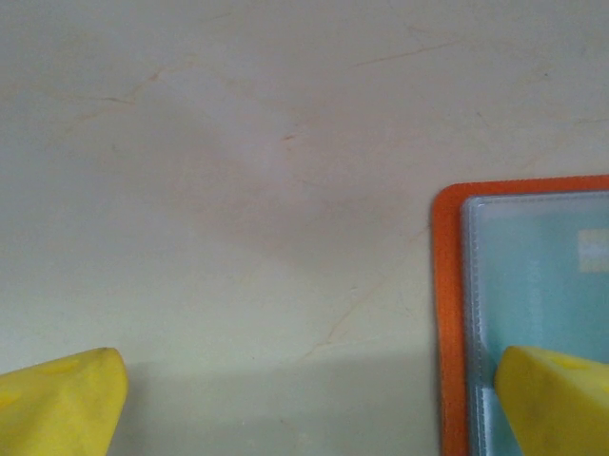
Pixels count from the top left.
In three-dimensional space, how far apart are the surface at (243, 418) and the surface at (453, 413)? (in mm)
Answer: 57mm.
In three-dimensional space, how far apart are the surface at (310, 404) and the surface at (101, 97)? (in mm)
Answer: 105mm.
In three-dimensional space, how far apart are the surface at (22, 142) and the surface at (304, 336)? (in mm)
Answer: 99mm.
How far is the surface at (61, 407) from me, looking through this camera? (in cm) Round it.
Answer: 7cm.
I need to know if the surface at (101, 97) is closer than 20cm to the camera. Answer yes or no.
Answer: Yes.
